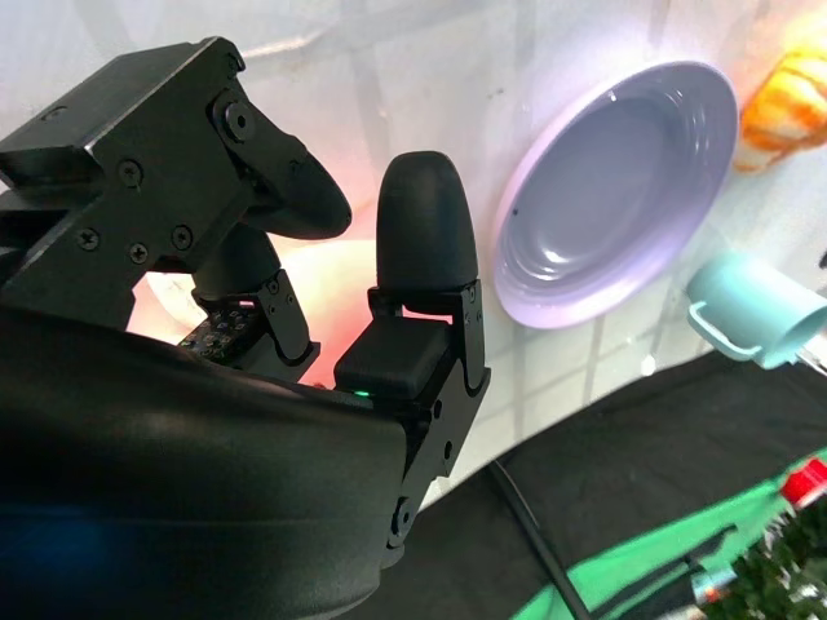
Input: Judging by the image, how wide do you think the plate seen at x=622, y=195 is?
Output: approximately 19 cm
